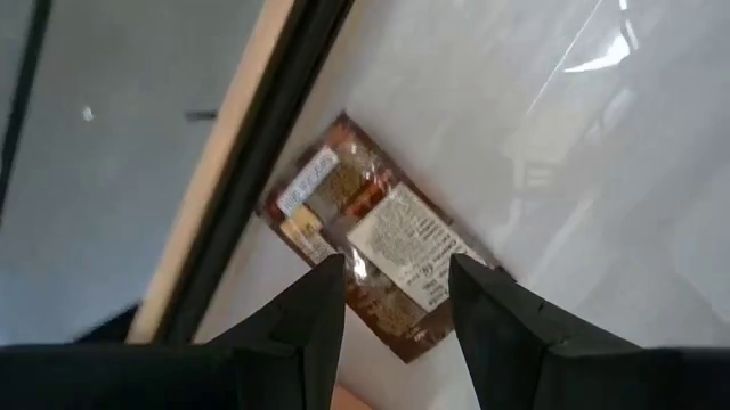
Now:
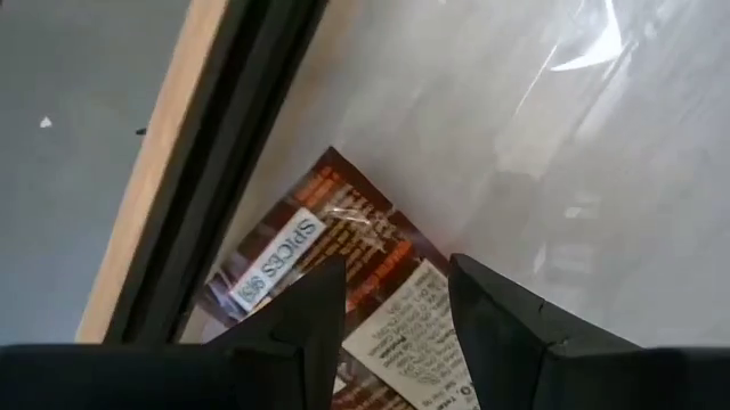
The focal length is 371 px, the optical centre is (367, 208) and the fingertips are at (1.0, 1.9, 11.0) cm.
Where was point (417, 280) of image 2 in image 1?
[395, 195]
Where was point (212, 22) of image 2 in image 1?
[274, 31]
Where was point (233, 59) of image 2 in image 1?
[285, 61]
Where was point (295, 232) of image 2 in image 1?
[320, 163]
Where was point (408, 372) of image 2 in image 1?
[389, 257]
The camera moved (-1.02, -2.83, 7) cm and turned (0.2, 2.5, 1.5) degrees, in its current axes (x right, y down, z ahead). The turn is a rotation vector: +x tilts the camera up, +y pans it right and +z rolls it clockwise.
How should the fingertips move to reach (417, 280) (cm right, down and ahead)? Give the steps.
Match in image 1: (395, 195)
Lens distortion: small
With the camera's turn undone = (395, 195) rotated by (-0.2, -2.5, -1.5) degrees = (378, 196)
Shift in y = 196 - 280 = -84 px
Pixels from centre = 196 - 208 = -12 px
Depth = (focal length * move down - pixels from centre * move ahead) / shift = (371 * (-2.83) - (-12) * 7) / (-84) = (-1049.93 - (-84)) / (-84) = -965.93 / (-84) = 11.5 cm
Right of the camera = (x - centre x) * depth / focal length = (417 - 367) * 11.5 / 371 = 1.5 cm
Down from the camera = (y - centre y) * depth / focal length = (280 - 208) * 11.5 / 371 = 2.2 cm
From the fingertips = (right, down, depth) - fingertips = (1.5, 2.2, 11.5) - (1.0, 1.9, 11.0) = (0.5, 0.3, 0.5) cm
Would closing now pinch that exact spot? yes
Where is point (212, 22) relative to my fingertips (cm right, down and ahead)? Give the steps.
Match in image 1: (274, 31)
Lens distortion: small
With the camera's turn undone = (274, 31) rotated by (-0.2, -2.5, -1.5) degrees = (252, 33)
Shift in x = 252 - 212 = 40 px
Pixels from centre = 252 - 367 = -115 px
Depth = (focal length * move right - pixels from centre * move ahead) / shift = (371 * (-1.02) - (-115) * 7) / 40 = (-378.42 - (-805)) / 40 = 426.58 / 40 = 10.7 cm
Right of the camera = (x - centre x) * depth / focal length = (212 - 367) * 10.7 / 371 = -4.5 cm
Down from the camera = (y - centre y) * depth / focal length = (22 - 208) * 10.7 / 371 = -5.4 cm
From the fingertips = (right, down, depth) - fingertips = (-4.5, -5.4, 10.7) - (1.0, 1.9, 11.0) = (-5.5, -7.3, -0.3) cm
Would closing now pinch that exact spot? no
